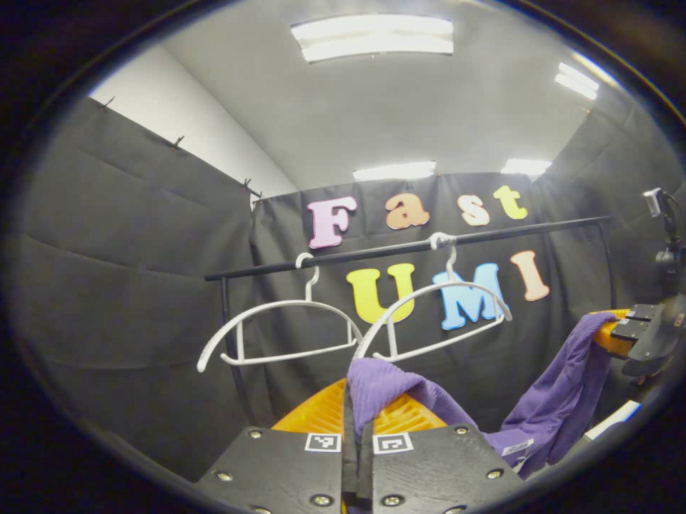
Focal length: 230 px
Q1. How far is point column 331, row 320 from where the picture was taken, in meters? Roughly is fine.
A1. 0.95 meters

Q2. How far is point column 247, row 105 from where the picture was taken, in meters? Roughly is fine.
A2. 1.52 meters

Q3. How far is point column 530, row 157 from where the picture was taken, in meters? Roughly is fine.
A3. 2.01 meters

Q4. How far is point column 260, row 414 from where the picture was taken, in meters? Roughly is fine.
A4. 0.76 meters

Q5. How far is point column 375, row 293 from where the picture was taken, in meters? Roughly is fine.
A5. 1.02 meters

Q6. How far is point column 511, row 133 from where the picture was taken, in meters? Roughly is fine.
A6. 1.74 meters

